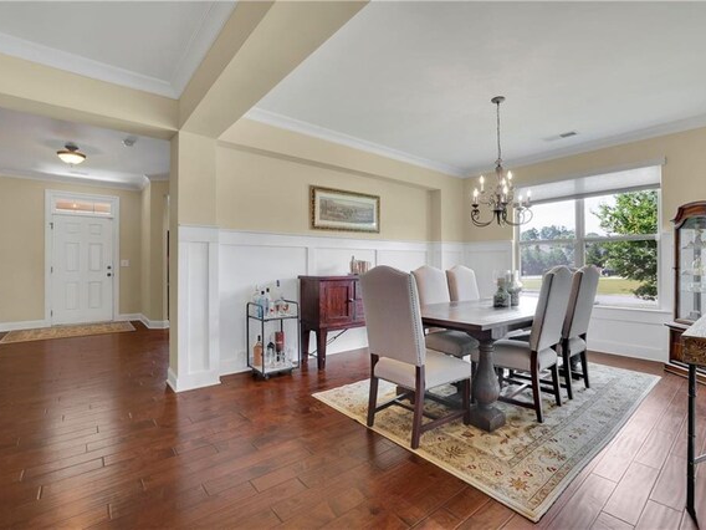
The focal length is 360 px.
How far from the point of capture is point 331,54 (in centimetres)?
260

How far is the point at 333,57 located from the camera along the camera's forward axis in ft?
8.69

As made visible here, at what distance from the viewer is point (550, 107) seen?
11.2ft

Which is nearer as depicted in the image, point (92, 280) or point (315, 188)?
point (315, 188)

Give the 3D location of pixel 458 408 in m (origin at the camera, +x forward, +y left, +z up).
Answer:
(2.54, -0.75, -1.02)

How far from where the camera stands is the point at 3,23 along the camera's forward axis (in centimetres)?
235

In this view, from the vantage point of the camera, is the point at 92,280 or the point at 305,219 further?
the point at 92,280

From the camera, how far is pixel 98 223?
6667 millimetres

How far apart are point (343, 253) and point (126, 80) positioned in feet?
8.98

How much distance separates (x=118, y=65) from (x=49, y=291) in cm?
512

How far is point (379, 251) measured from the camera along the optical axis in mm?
5019

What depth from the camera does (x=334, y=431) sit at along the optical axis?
2.42 metres

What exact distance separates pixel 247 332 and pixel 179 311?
2.57ft

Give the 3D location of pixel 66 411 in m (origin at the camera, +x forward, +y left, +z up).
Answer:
(2.83, 2.16, -1.10)

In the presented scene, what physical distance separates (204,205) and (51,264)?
185 inches

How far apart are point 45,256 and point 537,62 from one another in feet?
24.6

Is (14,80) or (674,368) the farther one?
(674,368)

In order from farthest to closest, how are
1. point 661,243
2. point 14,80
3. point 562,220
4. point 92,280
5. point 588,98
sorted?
point 92,280, point 562,220, point 661,243, point 588,98, point 14,80

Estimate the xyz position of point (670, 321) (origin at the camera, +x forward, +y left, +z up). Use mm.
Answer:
(3829, -3513, -625)

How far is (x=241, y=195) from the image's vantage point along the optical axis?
3885 mm

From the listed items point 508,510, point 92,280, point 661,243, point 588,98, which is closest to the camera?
point 508,510

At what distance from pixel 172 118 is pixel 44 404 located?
2.52 meters

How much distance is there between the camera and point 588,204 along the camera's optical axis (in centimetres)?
463
